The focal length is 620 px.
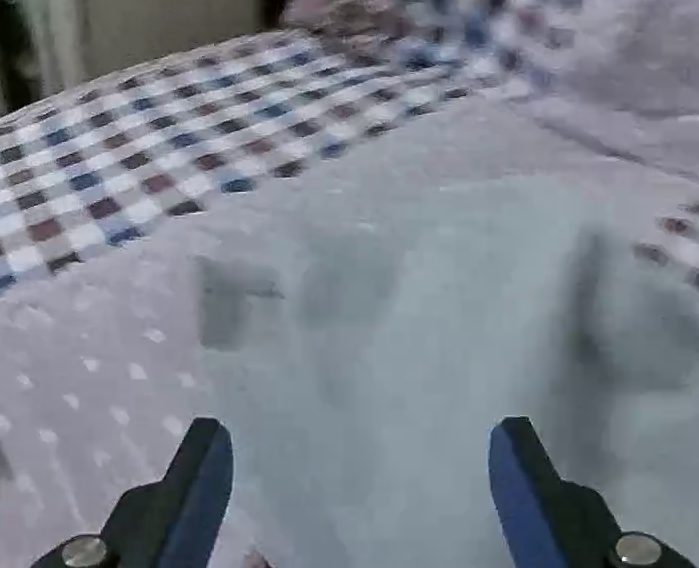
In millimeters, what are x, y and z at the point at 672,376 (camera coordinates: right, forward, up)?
(184, 321, -54)

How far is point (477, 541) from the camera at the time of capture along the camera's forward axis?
0.253 meters

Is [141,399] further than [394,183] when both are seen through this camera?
No

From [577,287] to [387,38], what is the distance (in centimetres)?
43.5

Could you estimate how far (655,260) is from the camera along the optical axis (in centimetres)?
40.5

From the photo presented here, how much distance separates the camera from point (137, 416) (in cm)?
29.9

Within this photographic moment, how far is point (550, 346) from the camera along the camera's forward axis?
343mm

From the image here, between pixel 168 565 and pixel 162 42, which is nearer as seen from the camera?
pixel 168 565

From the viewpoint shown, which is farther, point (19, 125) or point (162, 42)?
point (162, 42)

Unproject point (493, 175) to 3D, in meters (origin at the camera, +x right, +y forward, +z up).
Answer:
(0.116, 0.492, 0.088)

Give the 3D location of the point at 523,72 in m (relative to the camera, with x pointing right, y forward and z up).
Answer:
(0.185, 0.622, 0.225)

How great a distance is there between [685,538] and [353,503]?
0.157 meters

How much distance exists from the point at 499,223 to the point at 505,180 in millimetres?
62

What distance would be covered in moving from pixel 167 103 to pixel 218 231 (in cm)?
24.3

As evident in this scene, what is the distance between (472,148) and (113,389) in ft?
1.176

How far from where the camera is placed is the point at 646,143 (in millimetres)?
525

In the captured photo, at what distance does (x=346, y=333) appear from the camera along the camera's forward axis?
35.3 centimetres

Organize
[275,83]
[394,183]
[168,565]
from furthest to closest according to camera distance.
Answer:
[275,83] > [394,183] > [168,565]

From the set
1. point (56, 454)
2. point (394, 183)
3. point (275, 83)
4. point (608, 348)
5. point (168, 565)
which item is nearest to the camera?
point (168, 565)

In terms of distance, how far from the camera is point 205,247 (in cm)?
41.0

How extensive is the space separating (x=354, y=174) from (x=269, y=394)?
23.1 centimetres

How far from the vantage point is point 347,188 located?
476mm

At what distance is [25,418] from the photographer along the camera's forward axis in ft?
0.944
